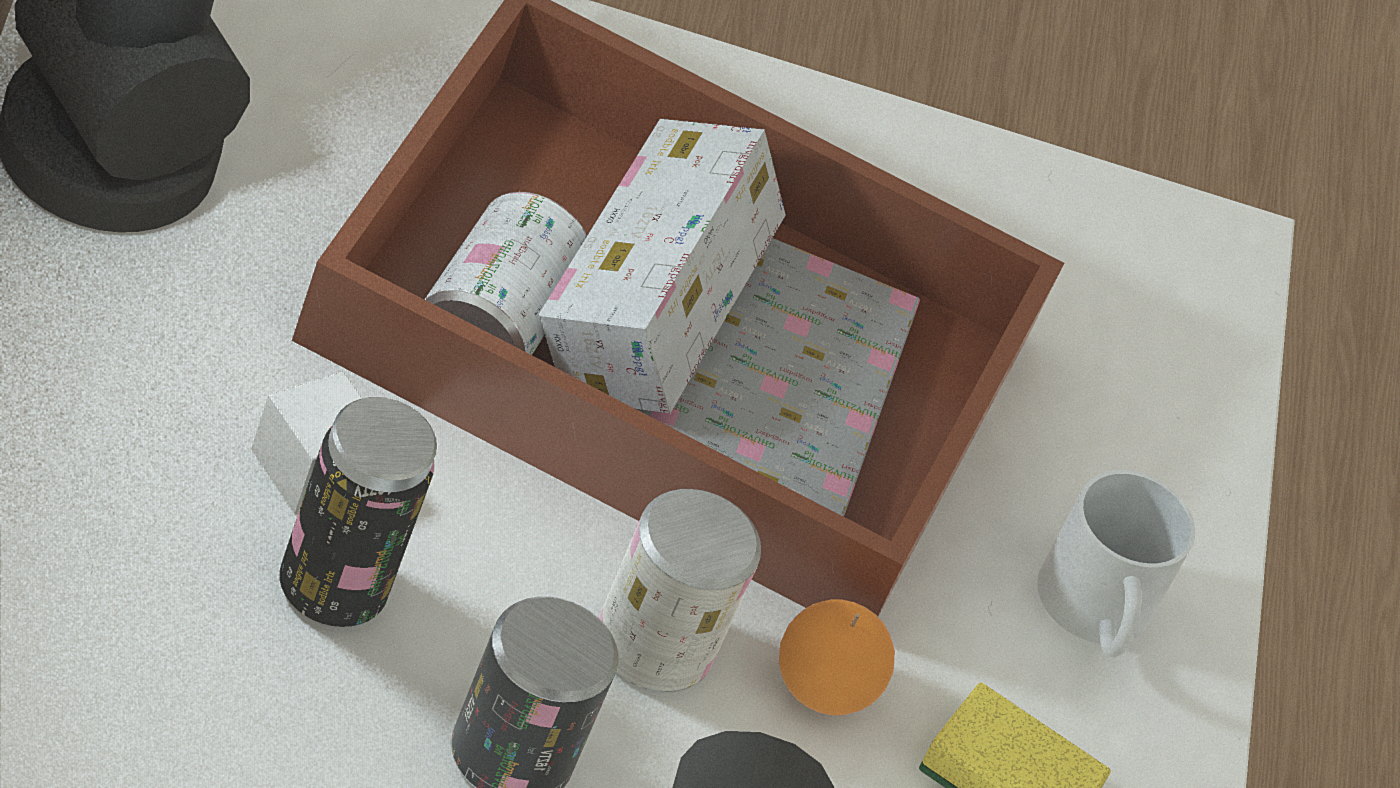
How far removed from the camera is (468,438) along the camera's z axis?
2902 mm

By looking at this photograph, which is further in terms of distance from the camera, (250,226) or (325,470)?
(250,226)

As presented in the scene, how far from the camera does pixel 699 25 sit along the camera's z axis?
13.587 feet

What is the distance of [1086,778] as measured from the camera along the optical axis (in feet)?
9.258

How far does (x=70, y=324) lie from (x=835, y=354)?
1.602 feet

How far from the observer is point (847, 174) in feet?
9.980

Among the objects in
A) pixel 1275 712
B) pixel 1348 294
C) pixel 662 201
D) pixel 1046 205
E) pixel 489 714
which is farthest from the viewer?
pixel 1348 294

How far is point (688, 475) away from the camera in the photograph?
2853mm

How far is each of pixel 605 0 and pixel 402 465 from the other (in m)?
1.500

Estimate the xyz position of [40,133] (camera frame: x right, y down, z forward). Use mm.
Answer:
(-409, -161, 2919)

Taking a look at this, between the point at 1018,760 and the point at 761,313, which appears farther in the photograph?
the point at 761,313

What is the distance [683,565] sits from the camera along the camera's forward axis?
273.6cm

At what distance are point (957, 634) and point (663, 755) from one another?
8.99 inches

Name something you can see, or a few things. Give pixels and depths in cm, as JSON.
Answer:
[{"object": "can", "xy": [510, 267], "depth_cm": 289.7}, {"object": "book", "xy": [798, 373], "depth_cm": 298.4}]

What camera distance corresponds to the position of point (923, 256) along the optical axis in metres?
3.062

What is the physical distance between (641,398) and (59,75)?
407 mm

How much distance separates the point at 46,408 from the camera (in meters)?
2.826

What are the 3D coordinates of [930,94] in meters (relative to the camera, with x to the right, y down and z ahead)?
(0.204, -0.265, 4.165)
